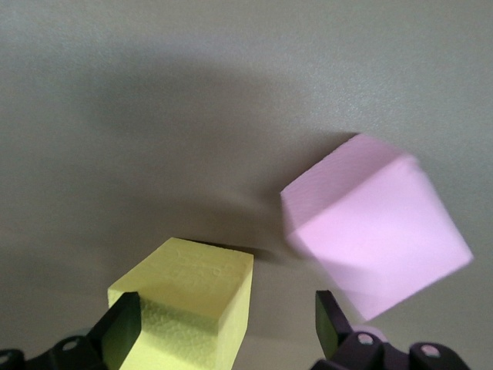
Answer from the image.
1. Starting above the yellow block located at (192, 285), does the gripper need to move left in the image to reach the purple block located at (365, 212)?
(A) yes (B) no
B
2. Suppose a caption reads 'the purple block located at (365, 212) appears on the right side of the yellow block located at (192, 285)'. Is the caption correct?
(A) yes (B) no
A
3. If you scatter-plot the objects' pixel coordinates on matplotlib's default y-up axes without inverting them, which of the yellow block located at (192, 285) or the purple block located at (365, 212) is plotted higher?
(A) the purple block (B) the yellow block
B
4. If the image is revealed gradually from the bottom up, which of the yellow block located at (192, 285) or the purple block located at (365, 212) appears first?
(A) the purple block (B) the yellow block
B
